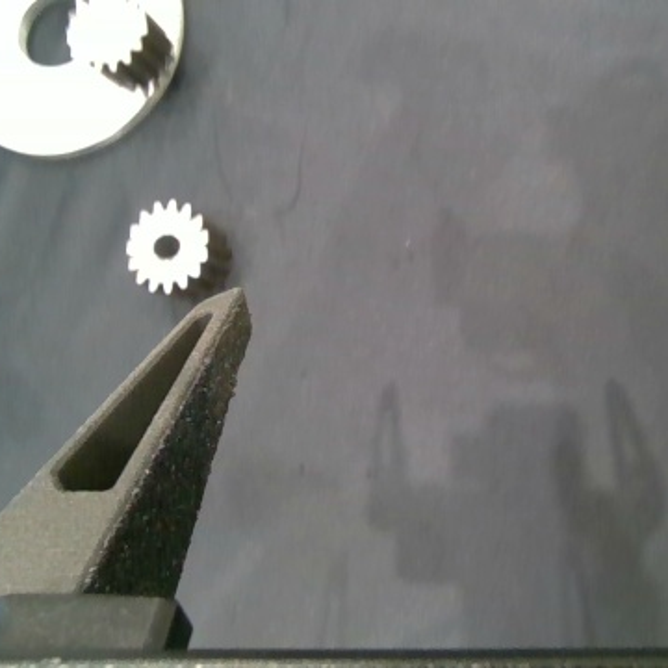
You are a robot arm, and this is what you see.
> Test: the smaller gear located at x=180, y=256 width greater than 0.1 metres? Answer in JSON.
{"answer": false}
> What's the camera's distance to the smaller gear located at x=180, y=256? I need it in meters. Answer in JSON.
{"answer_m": 0.284}
